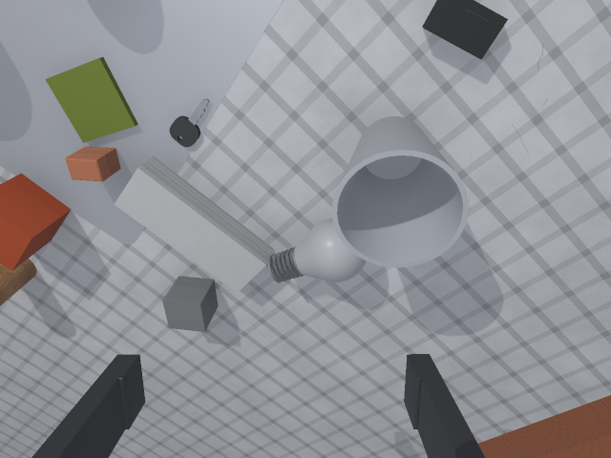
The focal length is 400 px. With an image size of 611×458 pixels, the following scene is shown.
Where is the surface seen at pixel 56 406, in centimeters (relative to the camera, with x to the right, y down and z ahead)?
(-34.9, 25.0, 56.5)

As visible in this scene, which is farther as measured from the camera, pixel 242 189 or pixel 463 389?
pixel 463 389

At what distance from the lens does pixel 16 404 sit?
1.892 feet

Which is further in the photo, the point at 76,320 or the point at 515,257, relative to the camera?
the point at 76,320

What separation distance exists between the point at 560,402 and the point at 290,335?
0.287 m

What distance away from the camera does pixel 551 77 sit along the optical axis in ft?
0.868

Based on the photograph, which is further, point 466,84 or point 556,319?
point 556,319

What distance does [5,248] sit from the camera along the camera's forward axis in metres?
0.347

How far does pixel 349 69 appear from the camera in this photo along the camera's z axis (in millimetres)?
280

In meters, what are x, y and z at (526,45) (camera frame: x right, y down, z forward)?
(0.141, -0.117, 0.257)

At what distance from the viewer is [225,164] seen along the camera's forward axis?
1.089ft

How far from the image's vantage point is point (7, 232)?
33.7cm

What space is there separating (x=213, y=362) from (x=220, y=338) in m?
0.042

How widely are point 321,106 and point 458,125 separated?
0.100 metres

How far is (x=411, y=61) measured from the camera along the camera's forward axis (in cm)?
27.2

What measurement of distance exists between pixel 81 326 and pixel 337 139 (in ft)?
1.222

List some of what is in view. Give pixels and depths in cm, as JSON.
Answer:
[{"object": "bulb", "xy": [317, 258], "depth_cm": 30.8}, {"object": "cup", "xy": [399, 197], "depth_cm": 29.1}, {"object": "key", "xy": [188, 126], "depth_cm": 31.5}, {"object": "tile", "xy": [92, 100], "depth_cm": 31.5}, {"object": "block", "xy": [193, 224], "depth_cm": 33.6}]

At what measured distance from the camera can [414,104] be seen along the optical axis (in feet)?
0.937
